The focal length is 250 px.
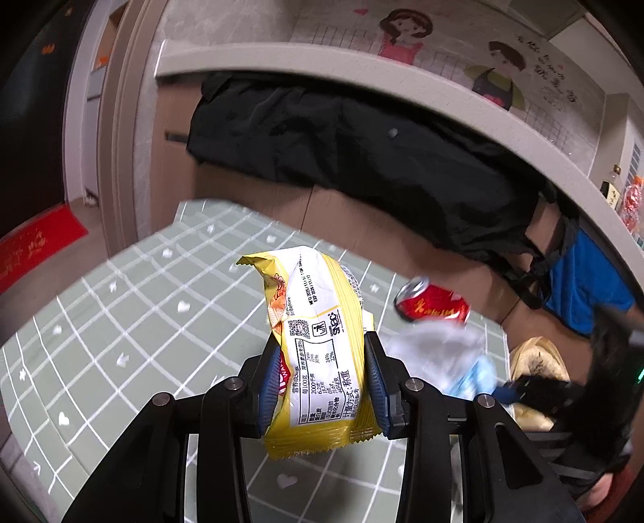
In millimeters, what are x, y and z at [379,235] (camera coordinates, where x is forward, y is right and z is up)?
(412, 97, 62)

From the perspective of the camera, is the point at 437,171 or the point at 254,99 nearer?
the point at 437,171

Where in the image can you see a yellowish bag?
(535, 357)

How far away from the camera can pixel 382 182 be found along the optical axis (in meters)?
0.337

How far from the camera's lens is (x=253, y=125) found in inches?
14.16

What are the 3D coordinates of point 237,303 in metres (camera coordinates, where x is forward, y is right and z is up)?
(0.276, -0.100, -0.038)

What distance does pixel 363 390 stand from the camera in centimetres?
9.3

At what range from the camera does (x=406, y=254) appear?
1.339 feet

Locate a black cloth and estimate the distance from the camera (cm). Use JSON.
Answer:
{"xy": [362, 153], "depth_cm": 33.1}

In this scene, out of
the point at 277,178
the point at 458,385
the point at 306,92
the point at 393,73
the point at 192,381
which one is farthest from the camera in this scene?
the point at 277,178

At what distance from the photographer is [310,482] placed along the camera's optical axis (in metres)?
0.142

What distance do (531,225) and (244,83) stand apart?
55.8 centimetres

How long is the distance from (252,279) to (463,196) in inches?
12.42

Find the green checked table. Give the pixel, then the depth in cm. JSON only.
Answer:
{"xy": [141, 322], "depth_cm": 21.0}

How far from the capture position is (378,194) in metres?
0.361

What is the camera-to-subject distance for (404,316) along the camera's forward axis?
342 millimetres

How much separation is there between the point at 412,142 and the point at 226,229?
1.076 ft

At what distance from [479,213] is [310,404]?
348 millimetres

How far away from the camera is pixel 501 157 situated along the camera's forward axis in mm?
256

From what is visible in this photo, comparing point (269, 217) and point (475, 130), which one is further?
point (269, 217)
